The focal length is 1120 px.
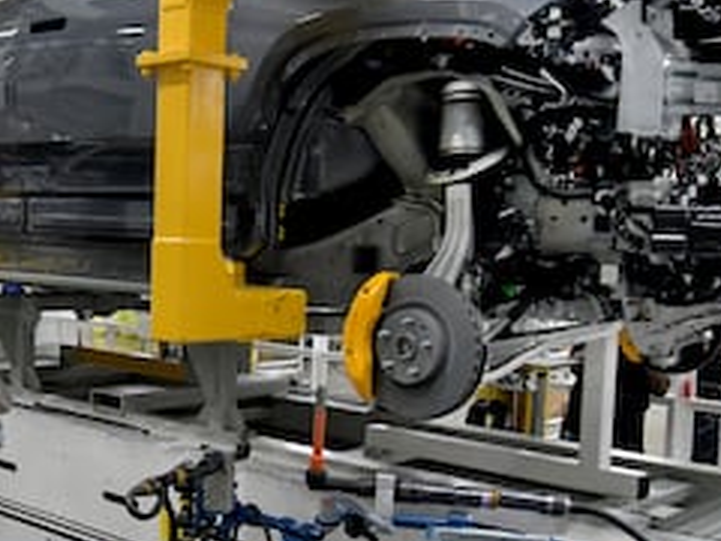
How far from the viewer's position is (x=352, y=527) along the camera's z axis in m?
2.50

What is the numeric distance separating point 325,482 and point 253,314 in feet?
2.59

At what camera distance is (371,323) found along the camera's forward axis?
293cm

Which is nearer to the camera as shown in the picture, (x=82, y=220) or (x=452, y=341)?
(x=452, y=341)

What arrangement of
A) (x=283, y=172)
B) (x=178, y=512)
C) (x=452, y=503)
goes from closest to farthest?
(x=452, y=503) → (x=178, y=512) → (x=283, y=172)

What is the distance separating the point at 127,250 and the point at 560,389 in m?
4.78

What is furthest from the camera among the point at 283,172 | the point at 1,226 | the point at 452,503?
the point at 1,226

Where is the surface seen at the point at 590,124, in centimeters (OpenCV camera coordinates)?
(60, -38, 307)

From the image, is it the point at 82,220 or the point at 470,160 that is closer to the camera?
the point at 470,160

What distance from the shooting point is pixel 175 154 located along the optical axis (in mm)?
3041

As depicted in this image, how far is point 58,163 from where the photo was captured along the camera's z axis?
4.12 meters

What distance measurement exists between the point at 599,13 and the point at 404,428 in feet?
5.03

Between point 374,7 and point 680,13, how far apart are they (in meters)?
0.85

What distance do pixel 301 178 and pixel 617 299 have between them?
1.08 meters

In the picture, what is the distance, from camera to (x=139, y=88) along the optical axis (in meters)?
3.75

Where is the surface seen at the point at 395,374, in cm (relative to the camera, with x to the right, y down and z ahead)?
(9, 27, 288)

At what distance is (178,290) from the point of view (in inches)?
120

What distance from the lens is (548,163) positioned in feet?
10.3

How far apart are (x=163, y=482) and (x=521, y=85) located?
1400mm

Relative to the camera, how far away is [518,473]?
3424 millimetres

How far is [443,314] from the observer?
2.82 meters

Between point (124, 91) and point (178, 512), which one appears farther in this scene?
point (124, 91)

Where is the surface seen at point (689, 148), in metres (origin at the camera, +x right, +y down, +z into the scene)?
(0.85, -0.31, 3.04)
